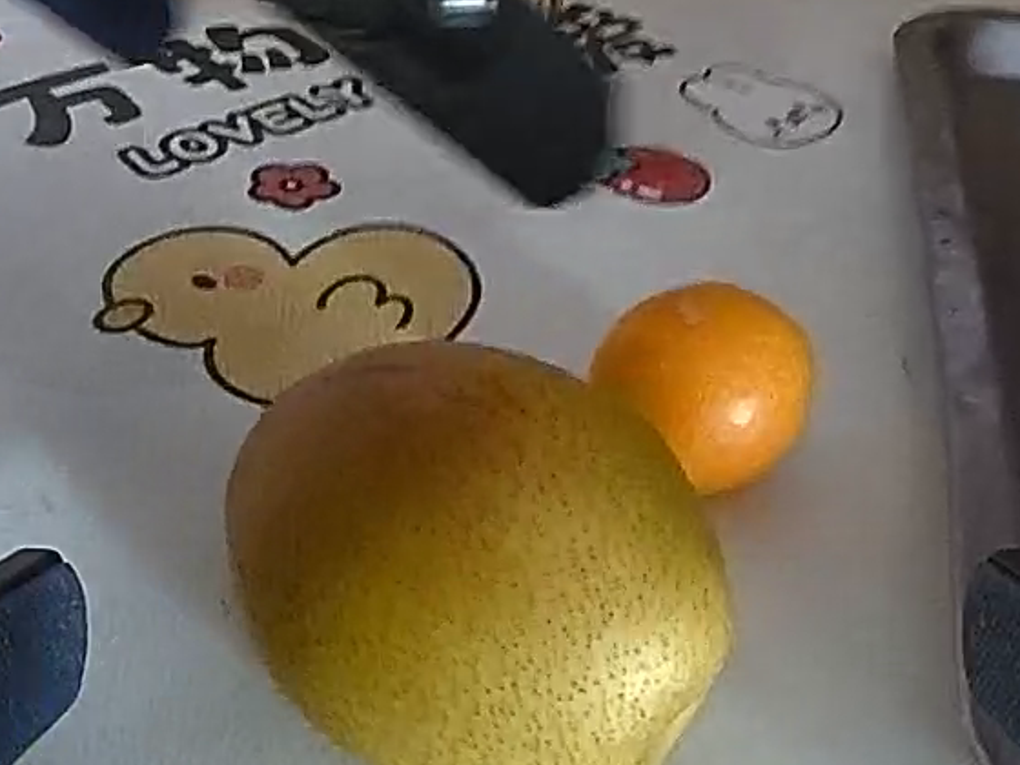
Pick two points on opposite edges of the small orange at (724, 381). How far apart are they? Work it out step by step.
Actual span ≈ 3.2 cm
Endpoints: (646, 301), (789, 449)
Span in pixels = sqrt((789 - 646)^2 + (449 - 301)^2) = 206 px
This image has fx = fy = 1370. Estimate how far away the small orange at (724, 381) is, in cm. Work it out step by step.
Depth = focal length * actual span / span in pixels = 1370 * 3.2 / 206 = 21.3 cm
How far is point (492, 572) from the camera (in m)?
0.139
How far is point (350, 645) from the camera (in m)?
0.143
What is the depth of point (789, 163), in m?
0.318
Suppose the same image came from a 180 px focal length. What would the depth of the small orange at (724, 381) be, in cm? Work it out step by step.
Depth = focal length * actual span / span in pixels = 180 * 3.2 / 206 = 2.8 cm
